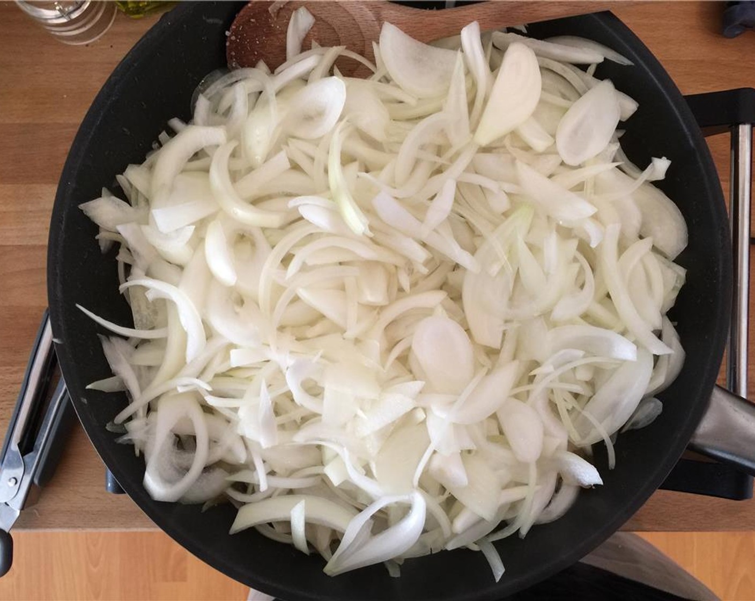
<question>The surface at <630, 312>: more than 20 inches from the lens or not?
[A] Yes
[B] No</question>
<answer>[B] No</answer>
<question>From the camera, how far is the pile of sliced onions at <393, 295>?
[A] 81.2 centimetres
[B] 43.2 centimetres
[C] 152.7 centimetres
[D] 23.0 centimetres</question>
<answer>[B] 43.2 centimetres</answer>
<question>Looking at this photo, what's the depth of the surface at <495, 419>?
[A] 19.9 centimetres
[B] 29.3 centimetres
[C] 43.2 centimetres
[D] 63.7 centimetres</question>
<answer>[C] 43.2 centimetres</answer>
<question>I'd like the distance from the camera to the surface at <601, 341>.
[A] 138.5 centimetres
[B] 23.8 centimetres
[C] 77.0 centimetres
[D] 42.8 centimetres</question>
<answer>[D] 42.8 centimetres</answer>
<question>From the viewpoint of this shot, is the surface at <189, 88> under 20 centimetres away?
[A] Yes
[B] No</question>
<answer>[B] No</answer>
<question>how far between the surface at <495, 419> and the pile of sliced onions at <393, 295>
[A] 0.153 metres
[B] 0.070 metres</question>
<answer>[B] 0.070 metres</answer>
